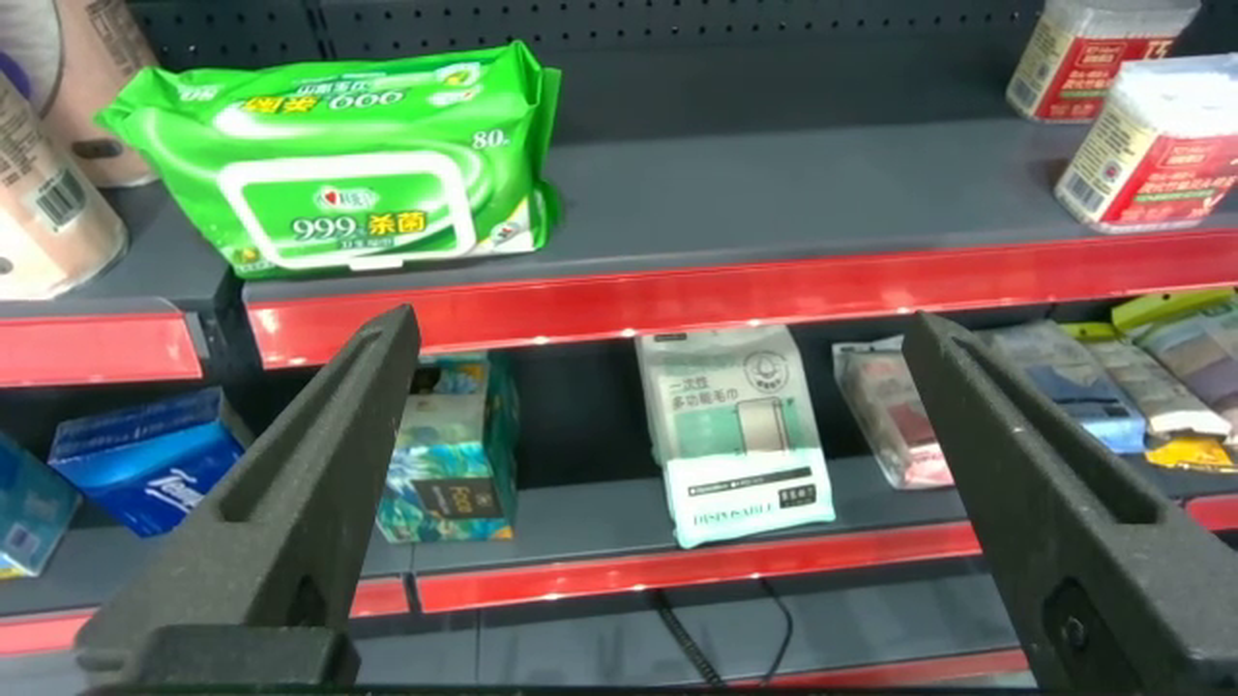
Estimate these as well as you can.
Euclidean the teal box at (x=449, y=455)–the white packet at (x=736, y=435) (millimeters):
305
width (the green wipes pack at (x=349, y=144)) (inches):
4
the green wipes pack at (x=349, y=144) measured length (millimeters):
191
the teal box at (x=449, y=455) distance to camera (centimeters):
57
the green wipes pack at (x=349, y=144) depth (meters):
0.30
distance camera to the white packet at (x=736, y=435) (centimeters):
69
